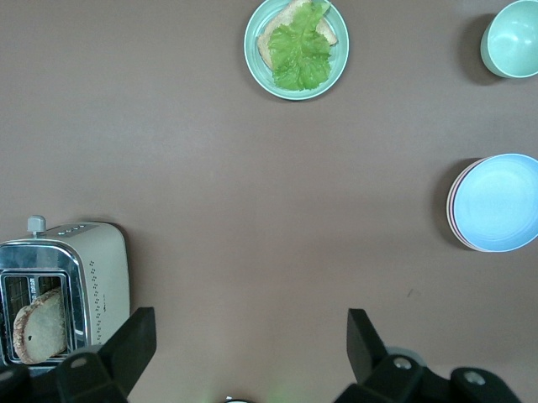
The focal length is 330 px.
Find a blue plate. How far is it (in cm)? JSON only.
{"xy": [503, 201], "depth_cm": 66.2}
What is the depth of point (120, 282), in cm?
64.0
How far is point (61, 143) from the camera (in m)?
0.650
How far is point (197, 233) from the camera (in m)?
0.680
